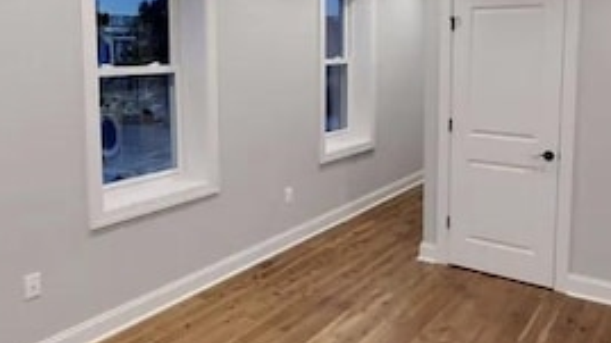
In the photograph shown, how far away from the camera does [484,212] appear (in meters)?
3.82

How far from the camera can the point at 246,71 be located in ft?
12.6

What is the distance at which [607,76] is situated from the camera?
320 centimetres

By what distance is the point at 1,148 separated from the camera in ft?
8.63

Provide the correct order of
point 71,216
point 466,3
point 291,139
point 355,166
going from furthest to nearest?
point 355,166, point 291,139, point 466,3, point 71,216

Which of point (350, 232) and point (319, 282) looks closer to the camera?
point (319, 282)

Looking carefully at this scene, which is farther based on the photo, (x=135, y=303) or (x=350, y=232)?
(x=350, y=232)

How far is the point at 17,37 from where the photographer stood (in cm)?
261

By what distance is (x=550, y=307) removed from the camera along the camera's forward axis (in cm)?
342

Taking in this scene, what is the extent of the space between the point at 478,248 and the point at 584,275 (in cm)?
67

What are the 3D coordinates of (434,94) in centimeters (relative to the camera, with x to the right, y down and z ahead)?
(90, -54, 392)

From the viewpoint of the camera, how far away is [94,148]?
301cm

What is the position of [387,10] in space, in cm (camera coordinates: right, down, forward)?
(77, -152, 525)

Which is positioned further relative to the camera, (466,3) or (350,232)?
(350,232)

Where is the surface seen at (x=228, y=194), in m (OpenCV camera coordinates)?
(-0.49, 0.12, 3.87)

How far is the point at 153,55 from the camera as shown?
3.59 metres

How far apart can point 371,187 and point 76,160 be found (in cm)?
300

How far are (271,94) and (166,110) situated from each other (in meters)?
0.74

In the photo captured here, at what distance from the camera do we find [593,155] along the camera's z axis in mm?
3331

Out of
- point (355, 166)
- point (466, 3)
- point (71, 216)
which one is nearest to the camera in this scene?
point (71, 216)

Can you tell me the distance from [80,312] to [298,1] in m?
2.46

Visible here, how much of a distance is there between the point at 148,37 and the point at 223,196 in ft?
3.62

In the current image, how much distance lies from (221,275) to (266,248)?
1.51 ft
